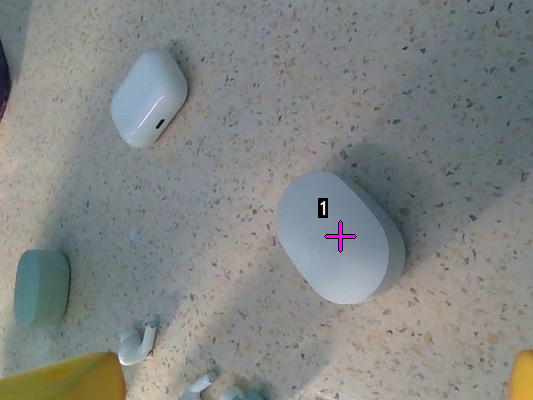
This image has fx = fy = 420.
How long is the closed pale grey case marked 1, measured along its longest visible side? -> Approximately 5.9cm.
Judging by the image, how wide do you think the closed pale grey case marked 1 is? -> Approximately 4.2cm.
